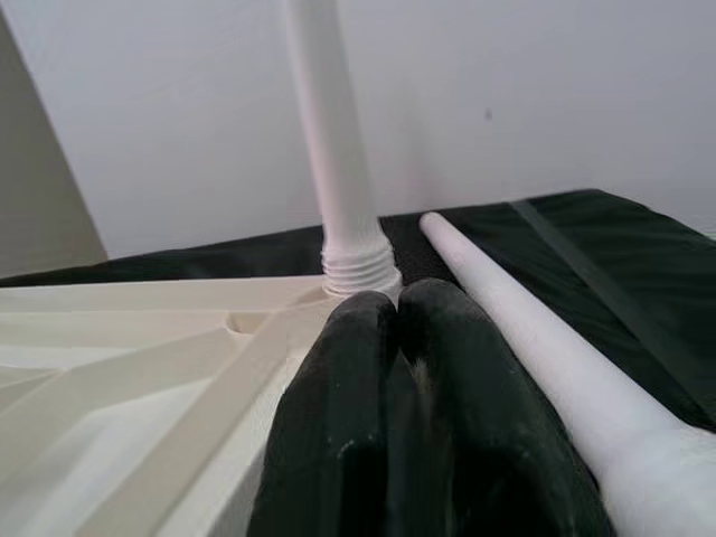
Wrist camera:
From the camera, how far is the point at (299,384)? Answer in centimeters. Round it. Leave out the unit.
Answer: 7
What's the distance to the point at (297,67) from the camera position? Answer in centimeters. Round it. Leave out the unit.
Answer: 27
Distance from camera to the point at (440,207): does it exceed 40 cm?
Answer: Yes.
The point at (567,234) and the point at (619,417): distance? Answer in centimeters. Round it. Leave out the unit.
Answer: 33
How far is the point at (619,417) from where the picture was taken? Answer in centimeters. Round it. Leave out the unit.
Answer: 18
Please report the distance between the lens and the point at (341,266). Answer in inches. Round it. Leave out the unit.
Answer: 11
